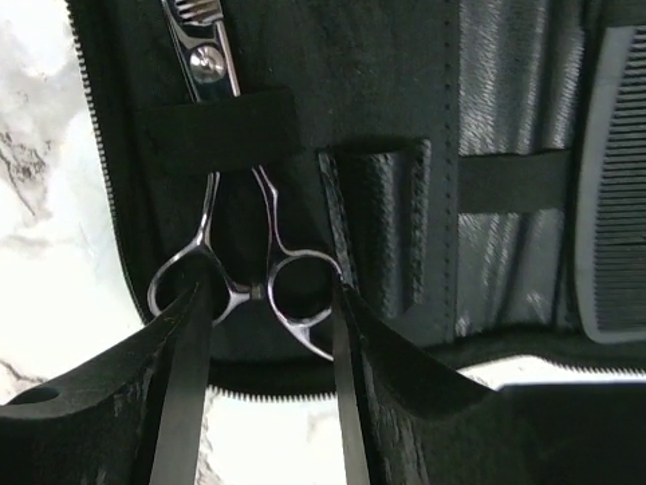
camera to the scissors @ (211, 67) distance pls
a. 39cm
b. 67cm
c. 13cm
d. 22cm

c.

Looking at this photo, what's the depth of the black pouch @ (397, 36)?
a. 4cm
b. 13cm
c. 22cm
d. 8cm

b.

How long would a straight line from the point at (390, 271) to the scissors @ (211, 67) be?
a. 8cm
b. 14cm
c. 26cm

a.

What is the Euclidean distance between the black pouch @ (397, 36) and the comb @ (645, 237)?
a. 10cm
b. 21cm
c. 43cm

a.

